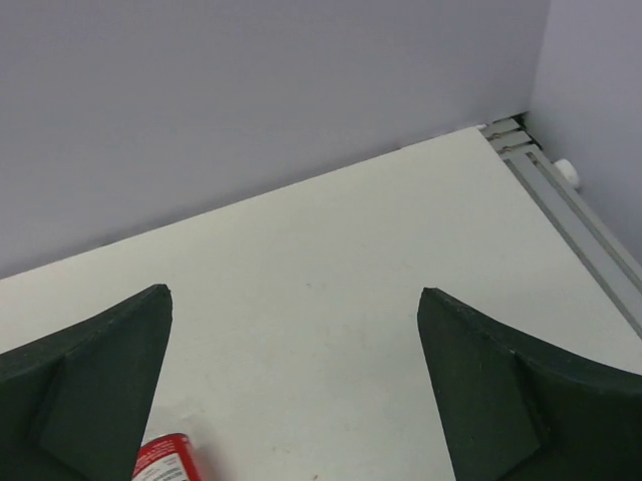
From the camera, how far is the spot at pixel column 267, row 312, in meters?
0.49 meters
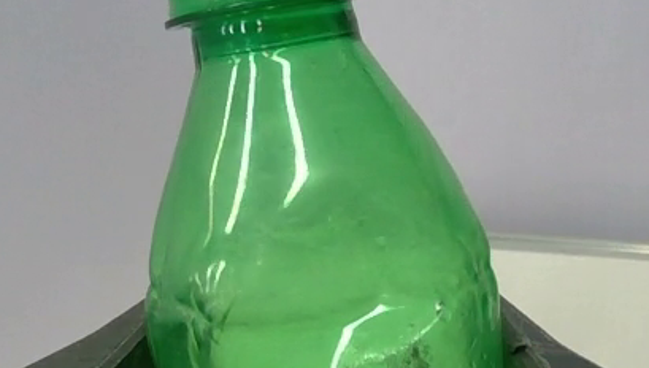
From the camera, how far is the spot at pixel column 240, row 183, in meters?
0.09 meters
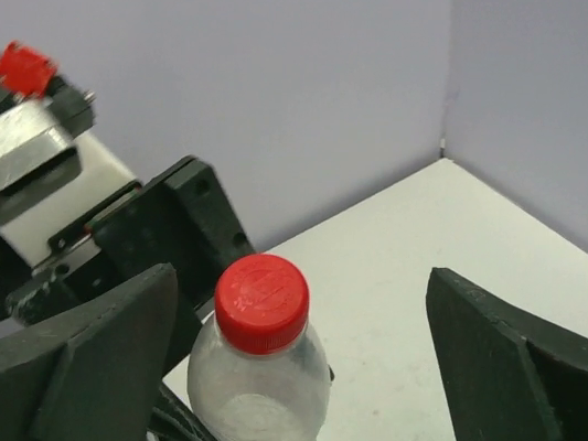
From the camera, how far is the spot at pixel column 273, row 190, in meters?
0.85 meters
